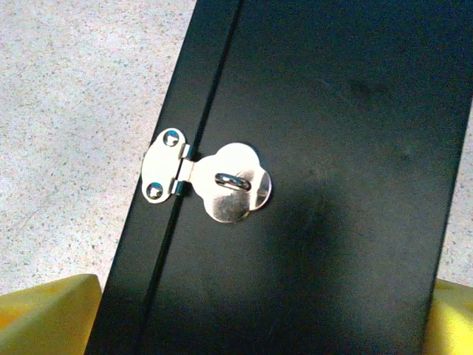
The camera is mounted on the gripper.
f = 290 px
The three-part move needed to put the fingertips on the small shiny silver hasp is 0.4 inches to the left, 1.4 inches up and 0.2 inches forward.
